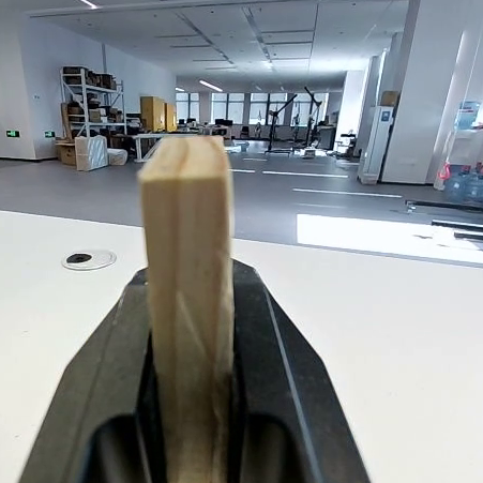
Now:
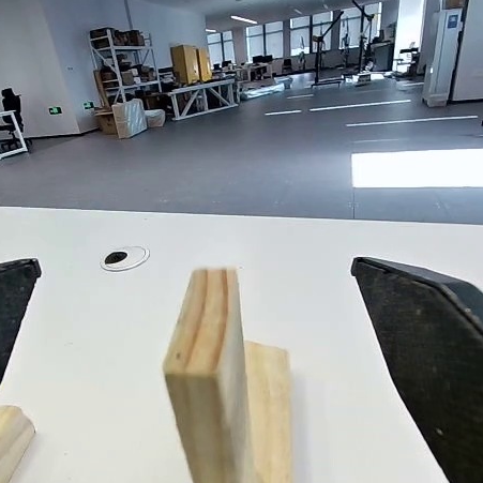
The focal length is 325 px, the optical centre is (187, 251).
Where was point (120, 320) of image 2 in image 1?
[84, 313]
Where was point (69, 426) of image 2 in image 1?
[22, 409]
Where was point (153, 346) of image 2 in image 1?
hidden
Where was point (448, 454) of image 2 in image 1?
on the gripper
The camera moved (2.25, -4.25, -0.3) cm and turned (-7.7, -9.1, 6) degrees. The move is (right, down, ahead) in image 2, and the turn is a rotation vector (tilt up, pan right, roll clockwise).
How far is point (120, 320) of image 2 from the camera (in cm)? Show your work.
Match in image 1: (84, 313)
Lens distortion: small
With the camera's turn undone = (84, 313) rotated by (7.7, 9.1, -6) degrees = (144, 274)
Parallax in y = 274 - 320 = -46 px
Pixels from centre = 274 - 251 = 23 px
Depth = (focal length * move down - pixels from centre * move ahead) / parallax = (325 * (-4.25) - 23 * (-0.3)) / (-46) = (-1381.25 - (-6.9)) / (-46) = -1374.35 / (-46) = 29.9 cm
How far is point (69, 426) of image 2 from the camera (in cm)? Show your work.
Match in image 1: (22, 409)
Lens distortion: small
With the camera's turn undone = (22, 409) rotated by (7.7, 9.1, -6) degrees = (102, 362)
Parallax in y = 362 - 426 = -64 px
Pixels from centre = 362 - 251 = 111 px
Depth = (focal length * move down - pixels from centre * move ahead) / parallax = (325 * (-4.25) - 111 * (-0.3)) / (-64) = (-1381.25 - (-33.3)) / (-64) = -1347.95 / (-64) = 21.1 cm
